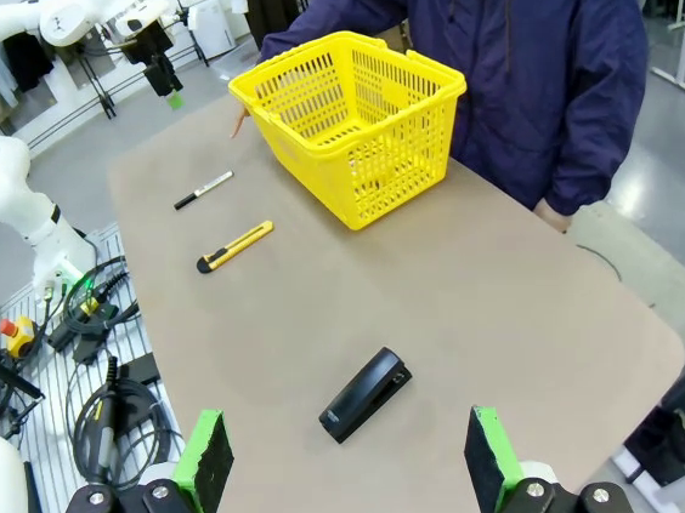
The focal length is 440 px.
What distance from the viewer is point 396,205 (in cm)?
68.3

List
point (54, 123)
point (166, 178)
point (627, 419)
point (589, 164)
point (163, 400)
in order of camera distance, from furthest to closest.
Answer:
point (54, 123) > point (166, 178) > point (163, 400) > point (589, 164) > point (627, 419)

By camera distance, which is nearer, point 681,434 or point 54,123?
point 681,434

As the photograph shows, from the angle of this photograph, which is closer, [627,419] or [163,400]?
[627,419]

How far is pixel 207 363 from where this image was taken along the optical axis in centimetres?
58.5

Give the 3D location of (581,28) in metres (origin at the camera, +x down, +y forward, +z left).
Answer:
(-0.341, 0.520, -0.349)

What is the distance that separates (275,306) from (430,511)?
35.2cm

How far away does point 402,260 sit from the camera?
24.80 inches

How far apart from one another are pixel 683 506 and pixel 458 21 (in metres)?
1.477

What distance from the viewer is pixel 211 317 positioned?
63.7 centimetres

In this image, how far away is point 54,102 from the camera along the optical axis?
3.368 meters

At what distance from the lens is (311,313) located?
1.977 ft

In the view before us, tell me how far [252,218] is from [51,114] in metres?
3.948

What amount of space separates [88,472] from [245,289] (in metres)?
0.467

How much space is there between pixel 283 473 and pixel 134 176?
0.809 meters

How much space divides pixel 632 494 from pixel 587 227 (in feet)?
3.681

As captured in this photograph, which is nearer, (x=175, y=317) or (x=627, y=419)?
(x=627, y=419)

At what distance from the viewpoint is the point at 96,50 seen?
3.323m

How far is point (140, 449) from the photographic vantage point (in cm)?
66.4

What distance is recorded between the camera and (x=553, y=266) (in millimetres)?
564

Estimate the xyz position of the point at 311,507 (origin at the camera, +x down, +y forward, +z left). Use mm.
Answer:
(276, 428, 34)

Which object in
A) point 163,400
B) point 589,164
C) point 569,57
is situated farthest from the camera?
point 163,400

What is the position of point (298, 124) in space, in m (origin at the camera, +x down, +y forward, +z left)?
(-0.260, 0.836, 0.086)
